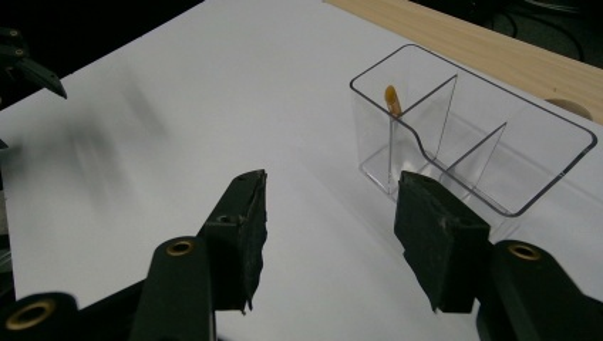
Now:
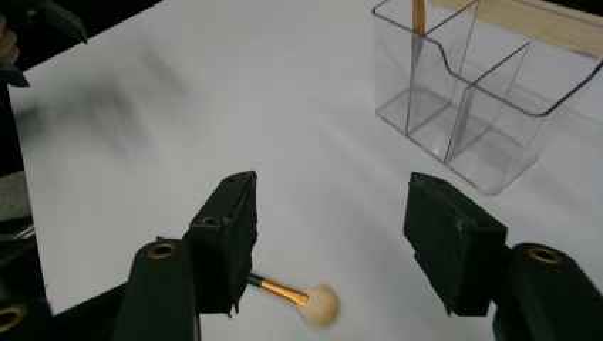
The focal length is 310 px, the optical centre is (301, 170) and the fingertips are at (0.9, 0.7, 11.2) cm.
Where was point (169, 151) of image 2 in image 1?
[150, 200]
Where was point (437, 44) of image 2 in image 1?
[411, 130]
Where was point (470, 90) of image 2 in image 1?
[444, 177]
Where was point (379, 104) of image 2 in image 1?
[361, 159]
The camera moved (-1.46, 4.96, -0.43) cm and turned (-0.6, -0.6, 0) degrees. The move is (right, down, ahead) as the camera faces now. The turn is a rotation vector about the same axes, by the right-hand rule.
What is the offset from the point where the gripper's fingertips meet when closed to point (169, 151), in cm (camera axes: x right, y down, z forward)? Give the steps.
Match in image 1: (150, 200)
Lens distortion: small
Corrected for the turn = (150, 200) rotated by (0.6, 0.6, 0) degrees = (154, 197)
Shift in y = 197 - 151 = 46 px
Pixels from centre = 197 - 170 = 27 px
Depth = (focal length * move down - pixels from centre * move ahead) / shift = (310 * 4.96 - 27 * (-0.43)) / 46 = (1537.6 - (-11.61)) / 46 = 1549.21 / 46 = 33.7 cm
Right of the camera = (x - centre x) * depth / focal length = (169 - 301) * 33.7 / 310 = -14.3 cm
Down from the camera = (y - centre y) * depth / focal length = (151 - 170) * 33.7 / 310 = -2.1 cm
Offset = (right, down, depth) - fingertips = (-14.3, -2.1, 33.7) - (0.9, 0.7, 11.2) = (-15.2, -2.8, 22.5) cm
If I closed now, would that point be between the fingertips? no
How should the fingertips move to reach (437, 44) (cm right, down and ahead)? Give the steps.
Match in image 1: (411, 130)
Lens distortion: small
Corrected for the turn = (411, 130) rotated by (0.6, 0.6, 0) degrees = (415, 127)
Shift in y = 127 - 44 = 83 px
Pixels from centre = 127 - 170 = -43 px
Depth = (focal length * move down - pixels from centre * move ahead) / shift = (310 * 4.96 - (-43) * (-0.43)) / 83 = (1537.6 - 18.49) / 83 = 1519.11 / 83 = 18.3 cm
Right of the camera = (x - centre x) * depth / focal length = (437 - 301) * 18.3 / 310 = 8.0 cm
Down from the camera = (y - centre y) * depth / focal length = (44 - 170) * 18.3 / 310 = -7.4 cm
Offset = (right, down, depth) - fingertips = (8.0, -7.4, 18.3) - (0.9, 0.7, 11.2) = (7.1, -8.1, 7.1) cm
If I closed now, would that point be between the fingertips? no
